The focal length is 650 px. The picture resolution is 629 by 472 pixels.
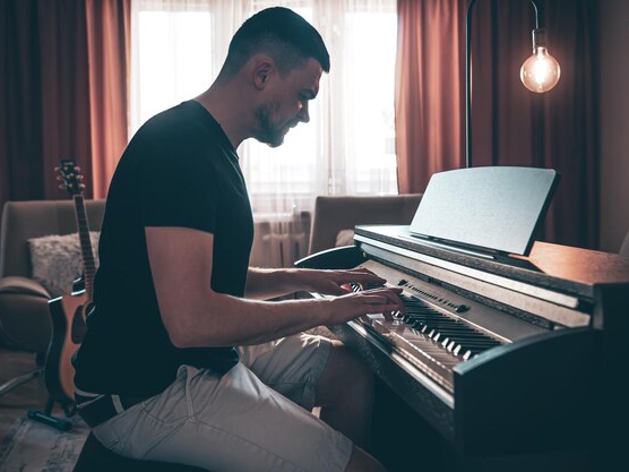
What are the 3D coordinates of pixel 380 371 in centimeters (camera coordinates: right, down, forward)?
(13, 27, 131)

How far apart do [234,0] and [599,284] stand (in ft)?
12.6

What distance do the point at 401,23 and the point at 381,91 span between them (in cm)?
46

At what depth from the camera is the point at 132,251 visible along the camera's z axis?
4.06 ft

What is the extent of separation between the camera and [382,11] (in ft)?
14.4

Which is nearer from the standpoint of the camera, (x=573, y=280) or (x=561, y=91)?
(x=573, y=280)

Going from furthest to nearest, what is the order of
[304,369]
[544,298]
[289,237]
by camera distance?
1. [289,237]
2. [304,369]
3. [544,298]

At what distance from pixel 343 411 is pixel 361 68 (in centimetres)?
319

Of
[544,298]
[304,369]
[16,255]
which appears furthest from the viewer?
[16,255]

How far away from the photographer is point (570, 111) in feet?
14.6

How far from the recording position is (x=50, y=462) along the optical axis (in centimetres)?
243

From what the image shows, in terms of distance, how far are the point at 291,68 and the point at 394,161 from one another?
10.3 feet

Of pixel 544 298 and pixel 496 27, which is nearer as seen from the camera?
pixel 544 298

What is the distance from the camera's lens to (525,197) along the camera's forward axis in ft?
4.32

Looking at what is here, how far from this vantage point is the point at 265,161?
4.38 m

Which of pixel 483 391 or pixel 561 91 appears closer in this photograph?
pixel 483 391

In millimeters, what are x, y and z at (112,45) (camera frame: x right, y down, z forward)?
(-1314, -1237, 4281)

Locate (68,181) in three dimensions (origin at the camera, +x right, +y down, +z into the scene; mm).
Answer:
(-1222, -270, 3273)

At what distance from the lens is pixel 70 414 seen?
2930 millimetres

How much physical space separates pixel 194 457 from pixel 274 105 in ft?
2.40

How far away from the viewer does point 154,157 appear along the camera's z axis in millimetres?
1180

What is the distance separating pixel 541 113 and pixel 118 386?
3954 mm

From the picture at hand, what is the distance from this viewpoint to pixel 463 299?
143 cm
